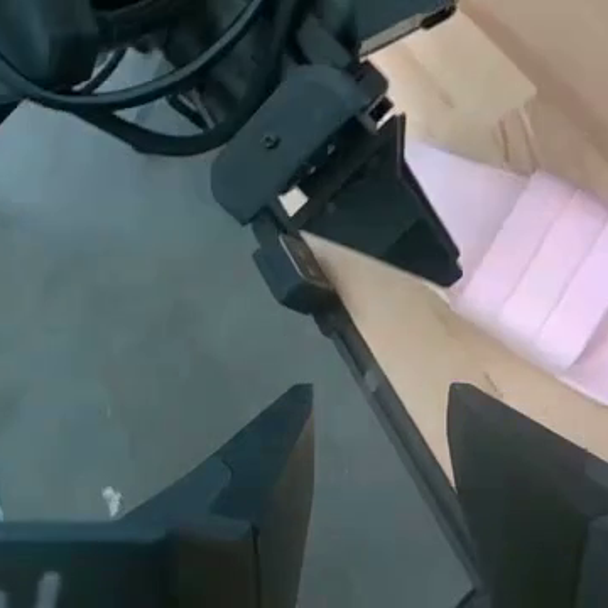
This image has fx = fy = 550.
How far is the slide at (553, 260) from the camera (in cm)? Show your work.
Real span ≈ 9.4 cm
Edges: (505, 343), (593, 195)
Apparent span = √((593 − 505)² + (343 − 195)²) = 172 px
Depth = focal length × real span ÷ apparent span = 550 × 9.4 ÷ 172 = 30.1 cm
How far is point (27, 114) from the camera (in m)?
2.059
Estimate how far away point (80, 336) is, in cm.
167.8
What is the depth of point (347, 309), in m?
0.397
